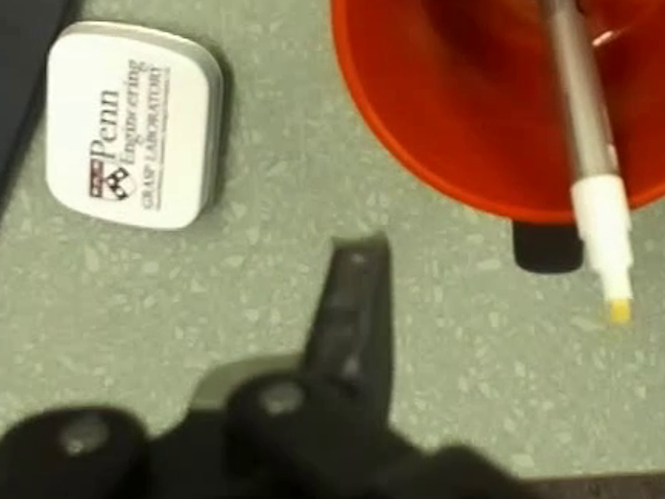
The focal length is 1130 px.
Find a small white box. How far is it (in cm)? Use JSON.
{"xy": [130, 79], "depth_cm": 32.2}
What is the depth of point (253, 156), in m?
0.34
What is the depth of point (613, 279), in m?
0.23
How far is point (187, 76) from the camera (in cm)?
32.0
